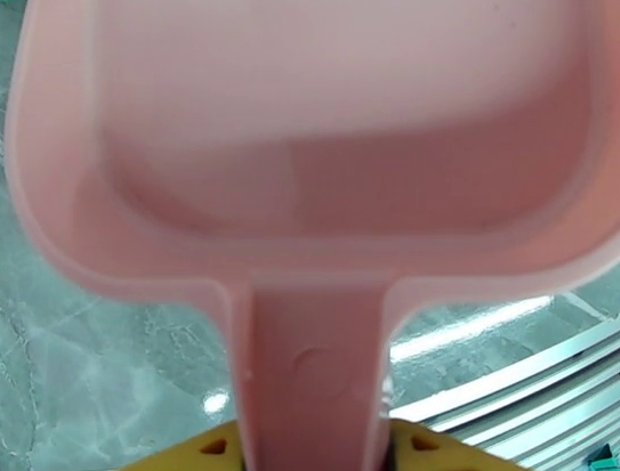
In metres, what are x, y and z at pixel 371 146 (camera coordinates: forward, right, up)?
(0.099, 0.013, 0.018)

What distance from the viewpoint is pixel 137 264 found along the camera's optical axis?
0.271 feet

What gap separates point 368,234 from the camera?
99 millimetres

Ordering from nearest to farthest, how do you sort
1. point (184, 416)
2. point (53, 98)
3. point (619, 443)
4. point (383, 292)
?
point (383, 292), point (53, 98), point (184, 416), point (619, 443)

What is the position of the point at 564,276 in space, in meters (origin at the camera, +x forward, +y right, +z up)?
(0.062, 0.037, -0.006)

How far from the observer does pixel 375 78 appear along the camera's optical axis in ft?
0.318

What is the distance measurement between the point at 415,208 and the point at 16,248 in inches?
11.59

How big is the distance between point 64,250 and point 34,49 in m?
0.045

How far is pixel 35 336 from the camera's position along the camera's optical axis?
0.960 feet

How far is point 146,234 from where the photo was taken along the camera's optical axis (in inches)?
4.04

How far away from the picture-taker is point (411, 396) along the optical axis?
0.319 metres

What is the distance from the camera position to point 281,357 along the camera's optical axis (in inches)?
2.58

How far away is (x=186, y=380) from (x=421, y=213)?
0.254 meters

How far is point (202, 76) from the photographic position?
4.05 inches

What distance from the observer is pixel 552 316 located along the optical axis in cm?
32.4

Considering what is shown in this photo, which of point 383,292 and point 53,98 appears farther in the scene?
point 53,98

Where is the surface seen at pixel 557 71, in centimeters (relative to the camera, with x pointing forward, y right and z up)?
(8.8, 5.3, 3.4)

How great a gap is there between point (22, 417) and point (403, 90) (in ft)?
1.178

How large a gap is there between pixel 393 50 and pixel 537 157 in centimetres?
3.8

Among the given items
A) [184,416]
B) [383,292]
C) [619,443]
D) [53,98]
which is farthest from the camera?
[619,443]

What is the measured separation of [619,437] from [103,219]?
18.06 inches

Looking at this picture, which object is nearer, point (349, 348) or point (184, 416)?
point (349, 348)

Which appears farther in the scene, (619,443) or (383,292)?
(619,443)
